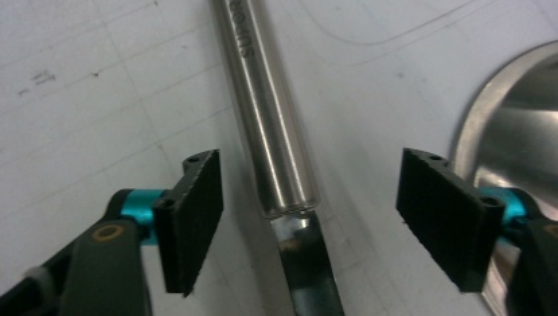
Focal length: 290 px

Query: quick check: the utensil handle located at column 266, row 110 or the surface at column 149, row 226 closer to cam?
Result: the surface at column 149, row 226
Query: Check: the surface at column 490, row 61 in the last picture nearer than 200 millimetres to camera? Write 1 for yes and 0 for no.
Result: 1
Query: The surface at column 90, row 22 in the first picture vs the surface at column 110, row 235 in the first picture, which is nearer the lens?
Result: the surface at column 110, row 235 in the first picture
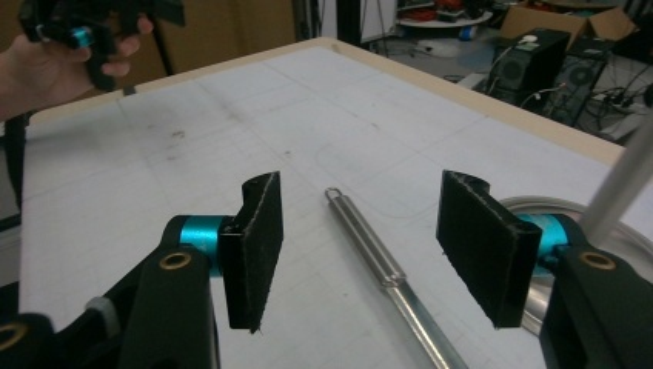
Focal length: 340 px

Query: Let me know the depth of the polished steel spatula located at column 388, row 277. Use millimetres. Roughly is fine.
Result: 232 millimetres
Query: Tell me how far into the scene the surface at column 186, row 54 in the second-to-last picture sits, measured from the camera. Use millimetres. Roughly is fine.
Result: 123 millimetres
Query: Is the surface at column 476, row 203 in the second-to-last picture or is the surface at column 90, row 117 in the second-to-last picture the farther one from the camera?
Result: the surface at column 90, row 117 in the second-to-last picture
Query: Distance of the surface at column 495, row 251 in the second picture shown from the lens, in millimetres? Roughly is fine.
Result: 73 millimetres
